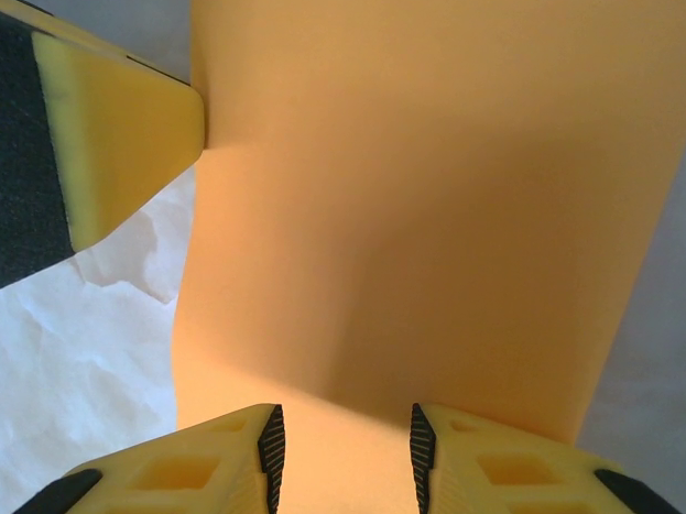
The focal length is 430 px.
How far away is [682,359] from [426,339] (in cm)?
4.5

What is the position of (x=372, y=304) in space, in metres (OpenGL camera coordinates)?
(0.007, -0.010, -0.096)

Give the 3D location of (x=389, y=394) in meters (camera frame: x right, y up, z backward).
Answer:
(0.011, -0.031, -0.098)

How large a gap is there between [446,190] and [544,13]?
33mm

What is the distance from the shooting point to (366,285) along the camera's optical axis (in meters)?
0.095

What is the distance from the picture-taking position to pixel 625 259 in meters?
0.073

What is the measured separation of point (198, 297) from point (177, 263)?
0.011m

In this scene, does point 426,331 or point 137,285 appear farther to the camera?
point 137,285

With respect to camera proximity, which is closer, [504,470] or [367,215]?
[504,470]

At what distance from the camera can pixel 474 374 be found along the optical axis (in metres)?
0.089

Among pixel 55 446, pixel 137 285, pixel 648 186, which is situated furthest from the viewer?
pixel 55 446

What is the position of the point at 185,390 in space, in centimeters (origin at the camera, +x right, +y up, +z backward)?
(-4.6, -3.9, -12.7)

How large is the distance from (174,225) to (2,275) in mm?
48

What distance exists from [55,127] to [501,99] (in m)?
0.073

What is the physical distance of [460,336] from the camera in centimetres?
8.9

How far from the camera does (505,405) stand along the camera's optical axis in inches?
3.45

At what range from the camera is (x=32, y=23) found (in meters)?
0.063

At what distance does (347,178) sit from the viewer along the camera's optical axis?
0.092 m

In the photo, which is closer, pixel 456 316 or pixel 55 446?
pixel 456 316

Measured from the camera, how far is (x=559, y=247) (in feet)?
0.254

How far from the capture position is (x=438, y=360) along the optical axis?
3.61 inches

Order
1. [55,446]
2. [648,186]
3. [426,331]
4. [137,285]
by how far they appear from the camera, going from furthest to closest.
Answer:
1. [55,446]
2. [137,285]
3. [426,331]
4. [648,186]
